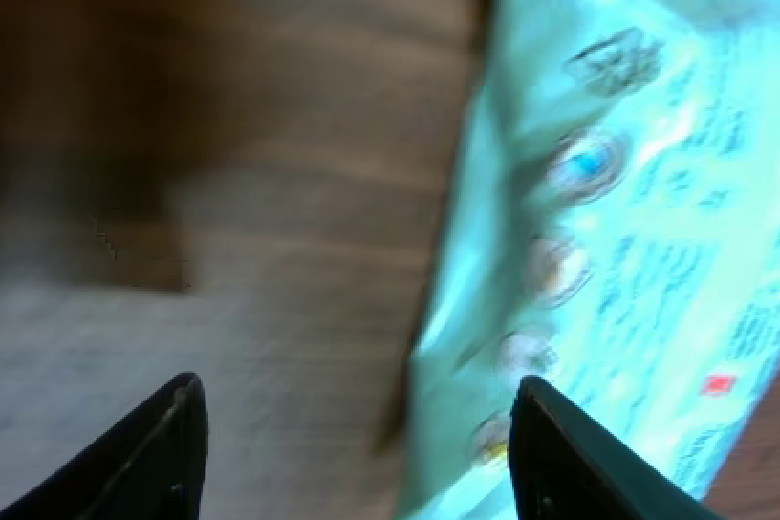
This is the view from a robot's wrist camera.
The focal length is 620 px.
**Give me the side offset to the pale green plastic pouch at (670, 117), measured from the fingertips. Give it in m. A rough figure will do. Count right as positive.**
0.06

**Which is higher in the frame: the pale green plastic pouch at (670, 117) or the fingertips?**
the pale green plastic pouch at (670, 117)

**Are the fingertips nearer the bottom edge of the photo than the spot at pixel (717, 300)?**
yes

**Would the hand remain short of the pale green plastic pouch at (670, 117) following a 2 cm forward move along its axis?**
yes

